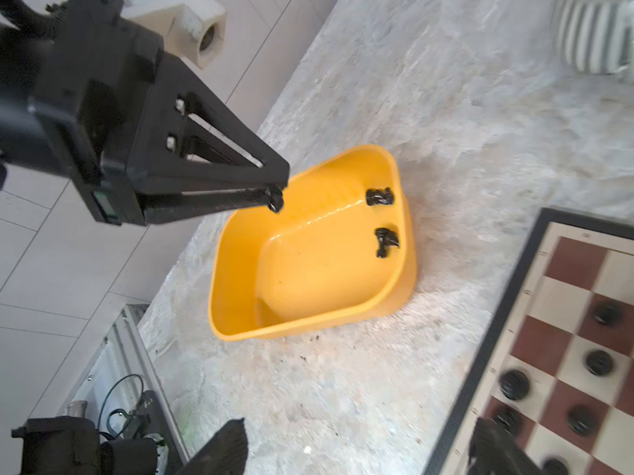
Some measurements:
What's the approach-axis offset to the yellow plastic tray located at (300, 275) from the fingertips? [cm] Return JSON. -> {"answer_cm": 27}
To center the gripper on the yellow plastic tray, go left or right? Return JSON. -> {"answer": "left"}
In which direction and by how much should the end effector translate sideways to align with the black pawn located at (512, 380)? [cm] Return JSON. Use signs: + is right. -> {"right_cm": 11}
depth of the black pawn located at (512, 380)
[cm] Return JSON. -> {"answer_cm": 21}
